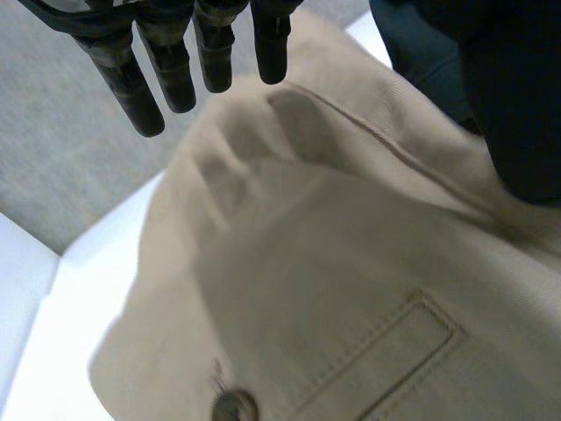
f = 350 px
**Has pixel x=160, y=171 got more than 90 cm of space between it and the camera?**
no

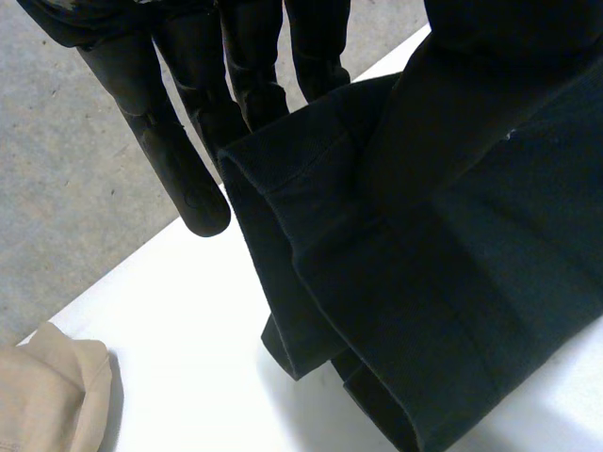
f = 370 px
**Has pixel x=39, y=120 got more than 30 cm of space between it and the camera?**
yes

